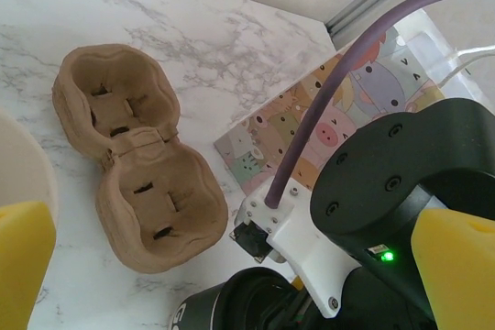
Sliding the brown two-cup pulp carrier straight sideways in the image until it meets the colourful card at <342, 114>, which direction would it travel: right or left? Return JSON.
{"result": "right"}
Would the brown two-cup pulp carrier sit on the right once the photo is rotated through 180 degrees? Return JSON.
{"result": "yes"}
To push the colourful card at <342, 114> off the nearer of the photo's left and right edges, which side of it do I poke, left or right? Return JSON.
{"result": "left"}
